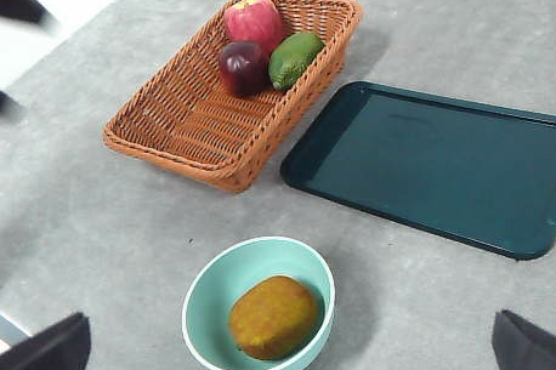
Sideways, where's the dark green rectangular tray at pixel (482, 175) compared to the fingertips? Answer in a sentence. The left/right displacement of the dark green rectangular tray relative to the tool tip is 0.174 meters right.
If the end effector travels 0.2 meters straight along where it's pointed, does it stop short of the dark green rectangular tray? yes
